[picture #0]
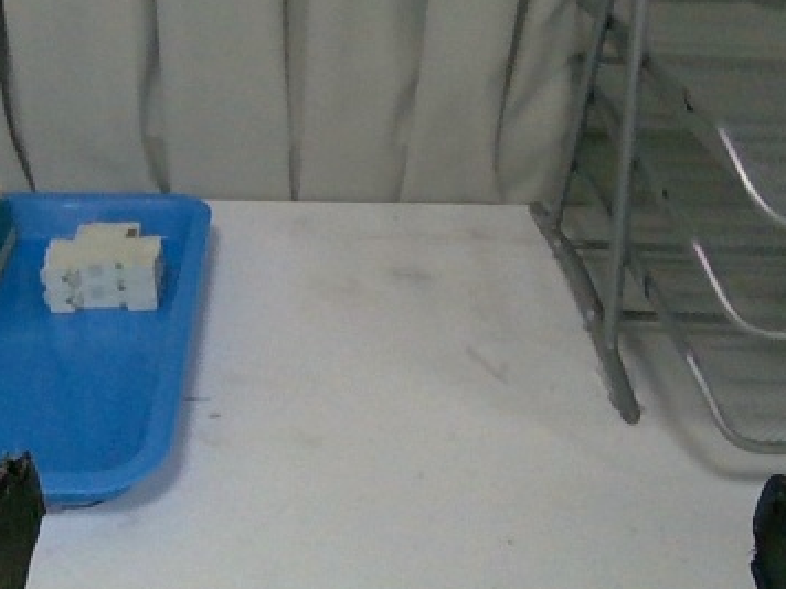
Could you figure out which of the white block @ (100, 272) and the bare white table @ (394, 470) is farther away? white block
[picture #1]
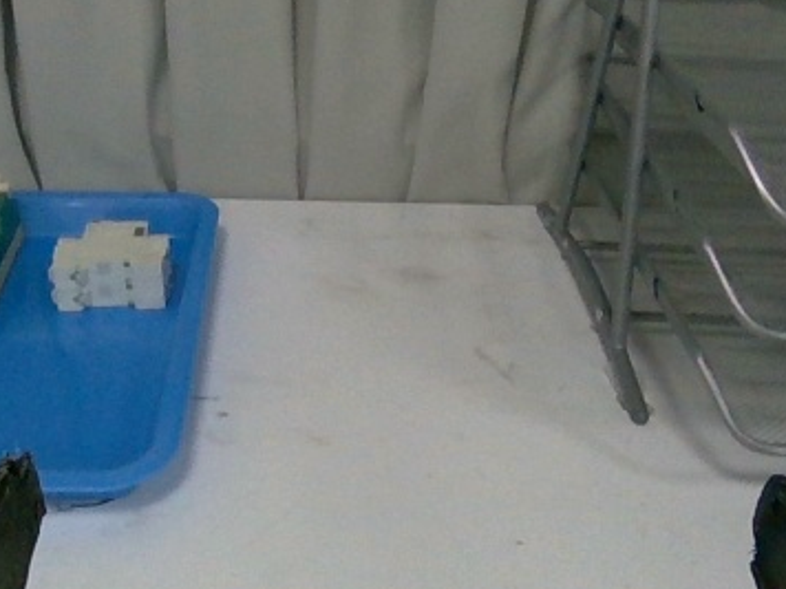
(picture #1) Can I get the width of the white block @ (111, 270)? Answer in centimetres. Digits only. 7.8
